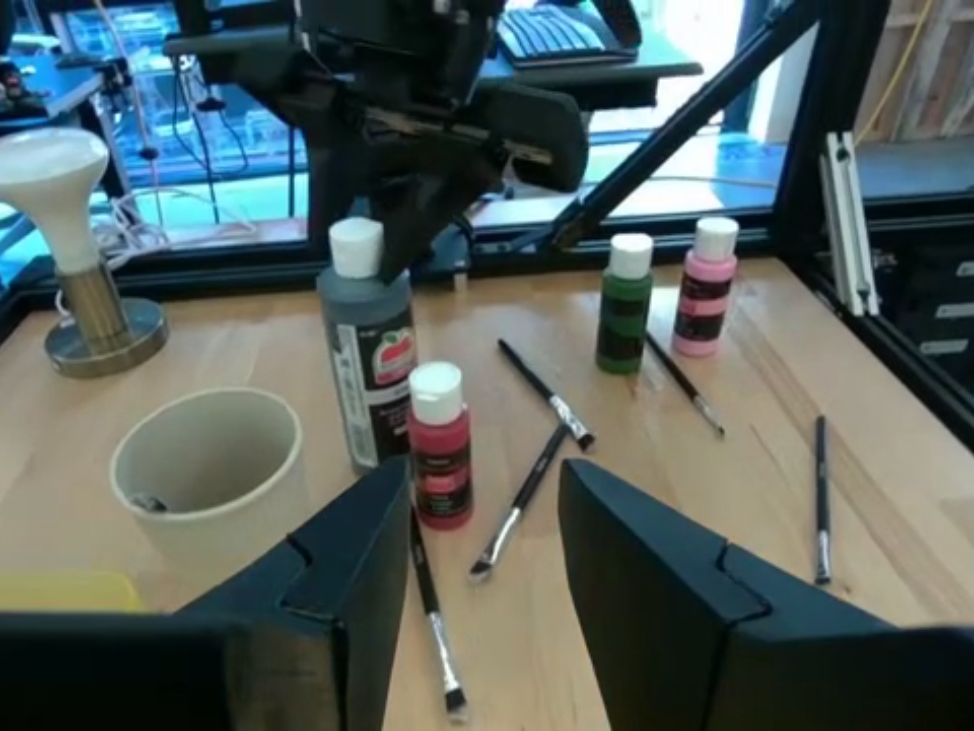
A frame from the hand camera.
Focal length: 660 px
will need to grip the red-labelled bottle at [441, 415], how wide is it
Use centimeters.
3
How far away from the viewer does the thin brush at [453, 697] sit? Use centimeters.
30
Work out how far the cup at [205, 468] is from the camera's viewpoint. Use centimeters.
33
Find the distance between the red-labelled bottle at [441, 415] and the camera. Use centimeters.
33
